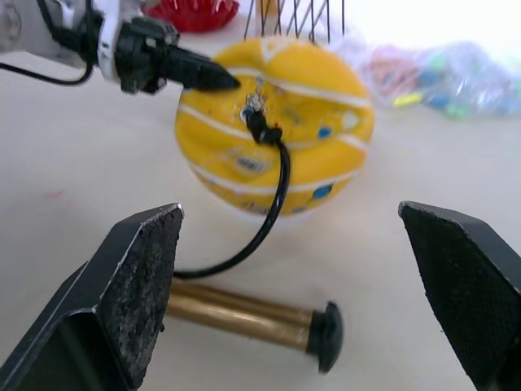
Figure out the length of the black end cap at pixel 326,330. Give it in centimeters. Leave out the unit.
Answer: 4.9
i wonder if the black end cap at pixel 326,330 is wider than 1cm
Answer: yes
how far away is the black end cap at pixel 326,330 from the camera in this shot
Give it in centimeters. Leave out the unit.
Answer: 23.3
